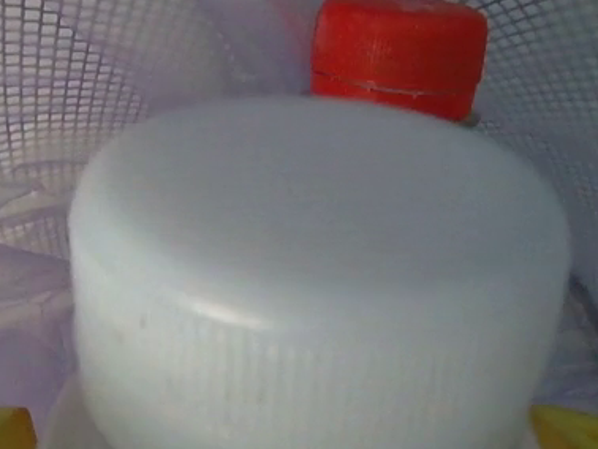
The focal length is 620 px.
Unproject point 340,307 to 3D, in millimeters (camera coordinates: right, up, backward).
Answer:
(4, -8, -60)

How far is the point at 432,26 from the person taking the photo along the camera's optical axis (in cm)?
10.2

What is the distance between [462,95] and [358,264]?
0.06m

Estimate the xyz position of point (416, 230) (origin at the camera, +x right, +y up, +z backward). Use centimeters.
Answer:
(1.3, -0.1, -6.9)

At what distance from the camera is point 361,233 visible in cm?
6.7

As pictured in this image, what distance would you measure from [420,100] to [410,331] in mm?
55

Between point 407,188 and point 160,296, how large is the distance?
0.106 feet

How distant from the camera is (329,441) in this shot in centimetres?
6.4

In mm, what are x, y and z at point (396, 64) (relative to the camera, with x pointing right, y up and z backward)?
(16, 27, -103)

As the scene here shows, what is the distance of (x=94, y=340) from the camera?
68 mm

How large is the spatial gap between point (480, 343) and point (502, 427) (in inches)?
0.61

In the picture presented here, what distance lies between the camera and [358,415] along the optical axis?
63 millimetres

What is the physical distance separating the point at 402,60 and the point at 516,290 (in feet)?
0.17

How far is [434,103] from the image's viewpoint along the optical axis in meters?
0.11

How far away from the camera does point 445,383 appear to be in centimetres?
6.4

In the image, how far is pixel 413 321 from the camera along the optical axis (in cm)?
6.1

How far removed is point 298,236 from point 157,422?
0.99 inches

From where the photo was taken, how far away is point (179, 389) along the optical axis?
0.06 m

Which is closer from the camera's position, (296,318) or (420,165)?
(296,318)
